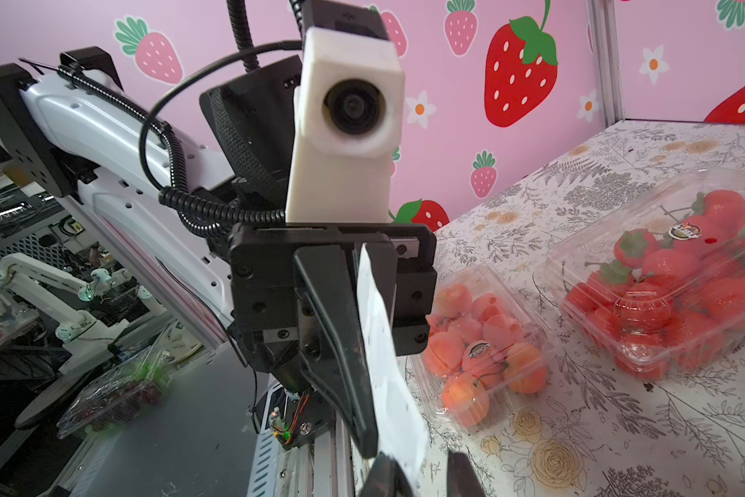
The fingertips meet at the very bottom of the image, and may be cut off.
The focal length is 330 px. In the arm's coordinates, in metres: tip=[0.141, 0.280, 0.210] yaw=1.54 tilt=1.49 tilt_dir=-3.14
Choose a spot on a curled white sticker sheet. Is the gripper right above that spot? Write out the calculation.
Curled white sticker sheet: at (402, 437)
Where the gripper would land: (420, 476)
Offset right in the picture: about 0.000 m
Offset up in the picture: about 0.002 m
Picture right, in the arm's axes = (cos(yaw), sin(yaw)) = (cos(1.54), sin(1.54)) = (0.031, 1.000)
Picture up, in the arm's axes = (-sin(yaw), cos(yaw)) = (-1.000, 0.031)
Move = offset right * picture right + offset up * picture up = 0.000 * (0.031, 1.000) + 0.002 * (-1.000, 0.031) = (-0.002, 0.000) m
Goal = tip + move = (0.141, 0.280) + (-0.002, 0.000) = (0.139, 0.280) m
Length of the move = sqrt((-0.002)^2 + 0.000^2) = 0.002 m
Lined up (within 0.02 m)? 0.002 < 0.02, so yes
